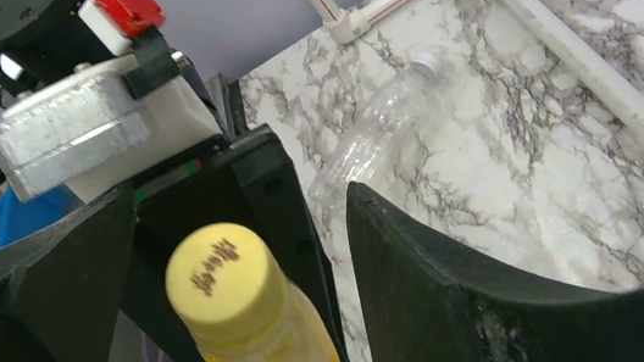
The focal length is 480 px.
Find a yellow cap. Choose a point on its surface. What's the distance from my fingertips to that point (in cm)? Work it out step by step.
Where the fingertips would meet: at (238, 194), depth ≈ 14.9 cm
Yellow cap: at (225, 277), depth ≈ 12.3 cm
Ahead = object depth - fingertip depth = 12.3 - 14.9 = -2.6 cm
Right of the fingertips ≈ -0.2 cm
Down from the fingertips ≈ 1.8 cm
Distance = sqrt(ahead^2 + right^2 + down^2) = sqrt((-2.6)^2 + (-0.2)^2 + 1.8^2) = 3.2 cm
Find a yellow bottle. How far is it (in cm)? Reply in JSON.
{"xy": [257, 329], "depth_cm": 12.4}
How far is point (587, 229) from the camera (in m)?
0.39
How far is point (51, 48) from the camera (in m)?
0.20
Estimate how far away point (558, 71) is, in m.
0.48
